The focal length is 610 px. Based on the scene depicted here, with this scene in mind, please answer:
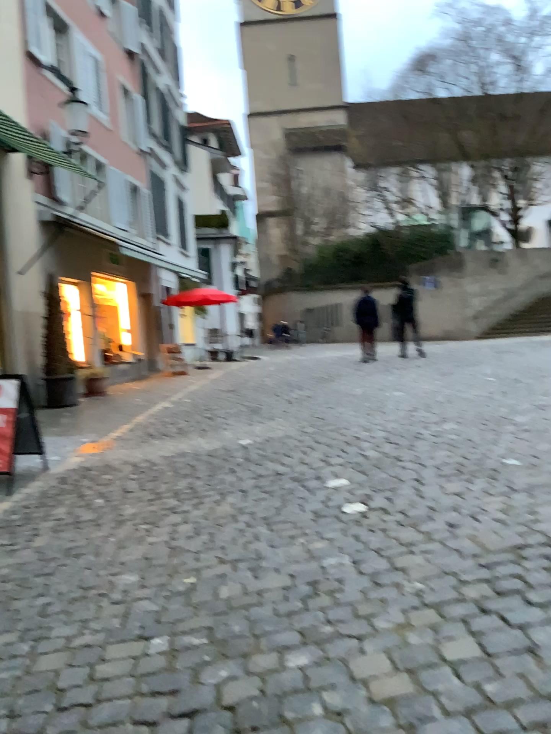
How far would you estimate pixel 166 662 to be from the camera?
2.38m

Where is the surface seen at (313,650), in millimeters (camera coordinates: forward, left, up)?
(2299, -146, -1105)

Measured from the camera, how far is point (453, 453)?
14.9 feet

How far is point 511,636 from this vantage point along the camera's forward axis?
2217 mm

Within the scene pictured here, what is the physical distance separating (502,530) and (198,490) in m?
2.24

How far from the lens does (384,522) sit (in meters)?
3.44

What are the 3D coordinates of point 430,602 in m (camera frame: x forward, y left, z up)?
(2.53, -0.65, -1.01)

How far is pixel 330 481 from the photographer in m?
4.30

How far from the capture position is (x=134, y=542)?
3682mm

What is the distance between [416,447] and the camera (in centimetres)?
486

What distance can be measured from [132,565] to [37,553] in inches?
29.0

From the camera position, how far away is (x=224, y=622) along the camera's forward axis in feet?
8.57

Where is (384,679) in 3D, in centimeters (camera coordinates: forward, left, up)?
(207, -38, -109)

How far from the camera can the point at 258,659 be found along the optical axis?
7.55 feet

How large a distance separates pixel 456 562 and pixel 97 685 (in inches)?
64.7
